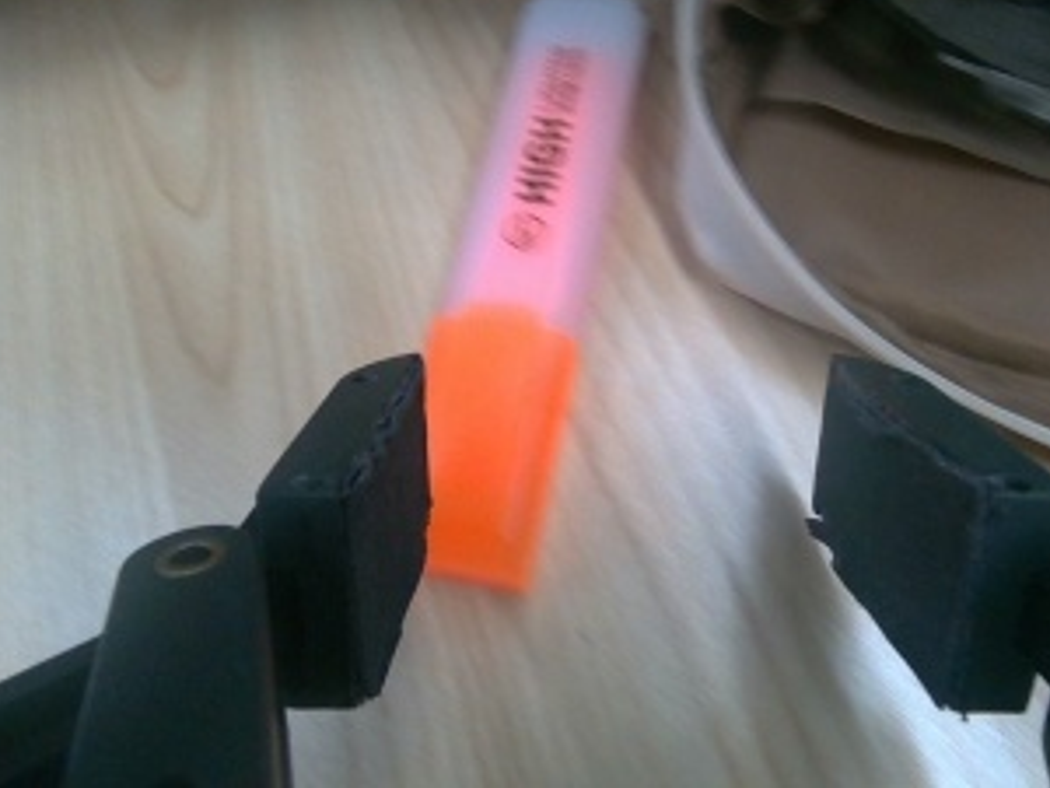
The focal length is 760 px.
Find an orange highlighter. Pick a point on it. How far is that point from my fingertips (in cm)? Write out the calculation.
Where the fingertips would meet: pixel (618, 411), depth ≈ 11.2 cm
Orange highlighter: pixel (526, 281), depth ≈ 12.4 cm
Forward = object depth - fingertip depth = 12.4 - 11.2 = 1.2 cm
Right of the fingertips ≈ -1.4 cm
Down from the fingertips ≈ -2.0 cm
Total distance = √(forward² + right² + down²) = √(1.2² + (-1.4)² + (-2.0)²) = 2.7 cm
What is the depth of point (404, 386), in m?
0.086
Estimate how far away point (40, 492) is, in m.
0.129
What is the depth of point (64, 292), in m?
0.147
